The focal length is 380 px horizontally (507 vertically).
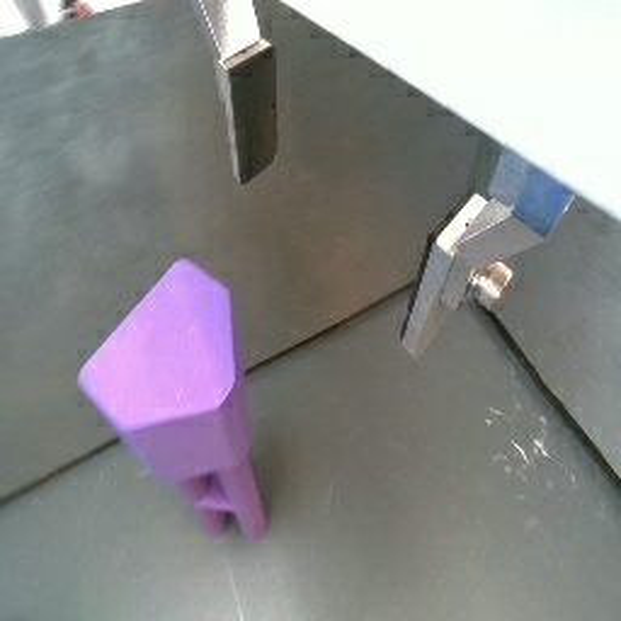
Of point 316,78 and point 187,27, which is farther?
point 316,78

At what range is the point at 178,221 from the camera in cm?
27.0

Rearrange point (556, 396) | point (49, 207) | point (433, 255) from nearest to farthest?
point (433, 255), point (49, 207), point (556, 396)

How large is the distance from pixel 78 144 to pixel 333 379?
0.713ft

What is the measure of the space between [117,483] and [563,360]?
33.0 cm

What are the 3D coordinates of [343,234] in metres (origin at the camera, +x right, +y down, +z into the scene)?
(0.033, -0.048, 0.310)

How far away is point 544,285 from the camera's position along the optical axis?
290 millimetres

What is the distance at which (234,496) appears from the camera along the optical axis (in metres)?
0.191

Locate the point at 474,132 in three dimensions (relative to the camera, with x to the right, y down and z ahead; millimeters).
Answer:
(152, -121, 336)

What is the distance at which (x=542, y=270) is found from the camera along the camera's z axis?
0.292 metres

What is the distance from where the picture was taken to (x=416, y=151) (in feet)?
1.051

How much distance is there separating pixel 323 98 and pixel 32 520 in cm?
30.6

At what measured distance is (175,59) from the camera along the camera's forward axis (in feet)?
0.834

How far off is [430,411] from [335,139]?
6.82 inches

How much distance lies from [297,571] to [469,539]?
0.112m

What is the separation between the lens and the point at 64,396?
261 millimetres

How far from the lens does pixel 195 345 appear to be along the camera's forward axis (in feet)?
0.452

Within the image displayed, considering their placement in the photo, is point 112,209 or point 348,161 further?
point 348,161

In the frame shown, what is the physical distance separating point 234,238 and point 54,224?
118 millimetres

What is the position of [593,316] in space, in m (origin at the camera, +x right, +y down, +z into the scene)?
(0.206, 0.002, 0.267)

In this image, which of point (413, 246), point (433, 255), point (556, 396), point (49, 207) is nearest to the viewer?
point (433, 255)

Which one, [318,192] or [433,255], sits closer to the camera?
[433,255]

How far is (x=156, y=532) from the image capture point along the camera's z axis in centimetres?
25.1
